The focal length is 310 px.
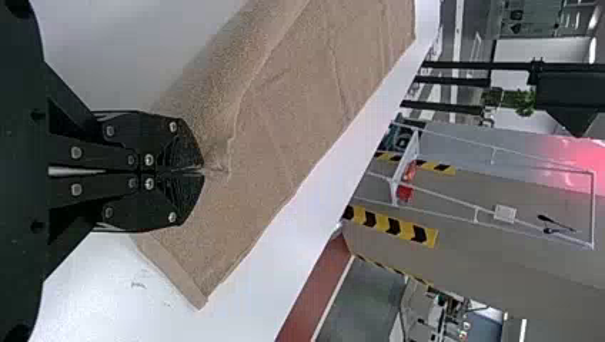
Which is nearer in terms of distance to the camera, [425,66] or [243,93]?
[243,93]

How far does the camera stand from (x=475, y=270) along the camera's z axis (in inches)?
84.79

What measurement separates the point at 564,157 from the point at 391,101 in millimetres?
2335

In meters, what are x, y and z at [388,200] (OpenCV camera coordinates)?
(0.643, 0.241, 2.439)

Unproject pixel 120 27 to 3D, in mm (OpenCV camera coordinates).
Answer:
(-147, -112, 242)

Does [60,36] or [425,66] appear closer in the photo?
[60,36]

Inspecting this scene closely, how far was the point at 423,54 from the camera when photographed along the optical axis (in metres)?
0.920

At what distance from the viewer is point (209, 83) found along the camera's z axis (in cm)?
30.3

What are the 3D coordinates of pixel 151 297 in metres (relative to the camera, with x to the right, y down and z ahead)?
(-0.156, 0.129, 0.310)

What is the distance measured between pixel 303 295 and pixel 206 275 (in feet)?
7.295

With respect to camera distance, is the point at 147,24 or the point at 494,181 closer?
the point at 147,24

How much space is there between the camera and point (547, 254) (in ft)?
6.152

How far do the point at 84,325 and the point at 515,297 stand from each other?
2.630 metres

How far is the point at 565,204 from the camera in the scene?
6.690ft

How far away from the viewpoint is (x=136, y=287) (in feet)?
0.960

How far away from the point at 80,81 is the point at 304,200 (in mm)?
355

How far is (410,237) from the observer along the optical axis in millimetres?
2245

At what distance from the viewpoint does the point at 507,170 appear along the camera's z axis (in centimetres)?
230.2

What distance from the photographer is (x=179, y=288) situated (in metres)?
0.333

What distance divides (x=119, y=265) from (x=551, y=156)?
2933 millimetres

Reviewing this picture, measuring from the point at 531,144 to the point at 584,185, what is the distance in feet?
1.671

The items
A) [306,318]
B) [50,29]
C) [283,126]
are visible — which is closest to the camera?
[50,29]

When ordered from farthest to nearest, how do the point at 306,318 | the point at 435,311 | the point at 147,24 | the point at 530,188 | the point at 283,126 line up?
the point at 435,311, the point at 306,318, the point at 530,188, the point at 283,126, the point at 147,24
